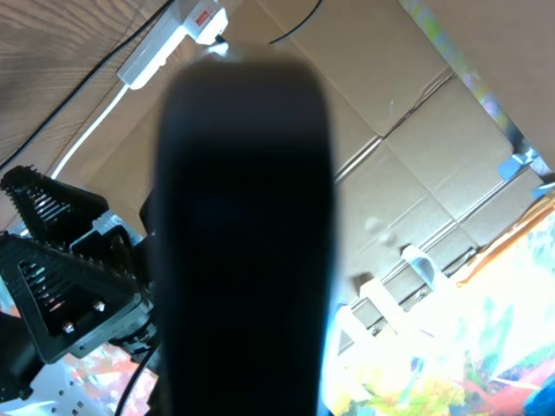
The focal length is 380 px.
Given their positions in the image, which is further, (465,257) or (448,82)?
(465,257)

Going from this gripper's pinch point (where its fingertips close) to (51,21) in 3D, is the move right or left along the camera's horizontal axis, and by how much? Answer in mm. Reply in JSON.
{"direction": "left", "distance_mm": 152}

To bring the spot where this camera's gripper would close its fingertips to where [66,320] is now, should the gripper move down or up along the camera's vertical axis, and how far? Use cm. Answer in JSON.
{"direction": "down", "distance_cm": 3.2}

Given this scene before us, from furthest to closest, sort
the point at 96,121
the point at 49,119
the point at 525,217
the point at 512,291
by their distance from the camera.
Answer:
the point at 512,291, the point at 525,217, the point at 96,121, the point at 49,119

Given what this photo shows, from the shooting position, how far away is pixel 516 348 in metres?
1.180

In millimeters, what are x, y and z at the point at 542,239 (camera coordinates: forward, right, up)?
(1060, 710, -86)

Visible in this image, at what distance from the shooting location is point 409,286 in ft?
3.570

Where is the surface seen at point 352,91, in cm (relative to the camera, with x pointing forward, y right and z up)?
(89.9, 17.3, 27.3)

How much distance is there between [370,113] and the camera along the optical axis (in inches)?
36.22

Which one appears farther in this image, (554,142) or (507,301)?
(507,301)

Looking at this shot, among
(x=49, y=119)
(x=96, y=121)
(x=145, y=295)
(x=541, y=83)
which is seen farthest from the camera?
(x=541, y=83)

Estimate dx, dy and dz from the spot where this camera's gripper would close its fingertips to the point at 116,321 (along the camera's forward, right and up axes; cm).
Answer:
(12.6, -9.0, -3.6)

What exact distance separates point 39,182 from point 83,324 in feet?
0.402

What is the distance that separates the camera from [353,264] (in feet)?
3.463

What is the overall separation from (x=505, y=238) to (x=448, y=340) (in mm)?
348

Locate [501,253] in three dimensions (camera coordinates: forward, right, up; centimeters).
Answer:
(106.7, 60.7, -12.5)

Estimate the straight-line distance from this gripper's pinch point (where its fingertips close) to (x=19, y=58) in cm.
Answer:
27.7

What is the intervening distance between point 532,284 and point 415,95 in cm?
64.9

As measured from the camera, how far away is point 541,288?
1.111 m

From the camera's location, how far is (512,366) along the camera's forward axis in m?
1.204

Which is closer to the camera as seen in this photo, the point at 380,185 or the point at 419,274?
the point at 380,185

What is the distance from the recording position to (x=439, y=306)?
111.7 centimetres

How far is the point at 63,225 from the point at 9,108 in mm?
111

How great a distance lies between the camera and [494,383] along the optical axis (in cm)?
122.4

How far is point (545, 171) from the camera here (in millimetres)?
998

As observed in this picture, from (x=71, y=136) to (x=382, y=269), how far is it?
0.851m

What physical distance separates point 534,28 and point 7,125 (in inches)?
28.55
